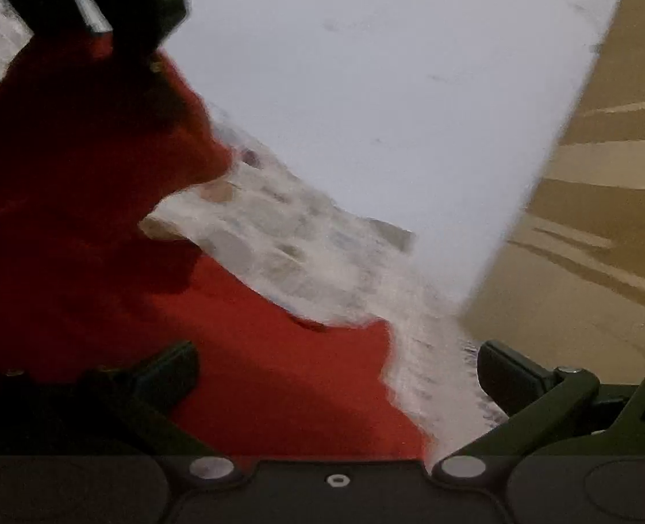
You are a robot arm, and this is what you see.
distance camera point column 563, row 192
[cm]
126 cm
How far apart, point to point, are point column 196, row 72 and point column 579, row 19, in cm?
160 cm
i need the depth for point column 390, row 109
[cm]
148 cm
If I'm looking through this camera, how far away is point column 575, row 3, in cm?
136 cm
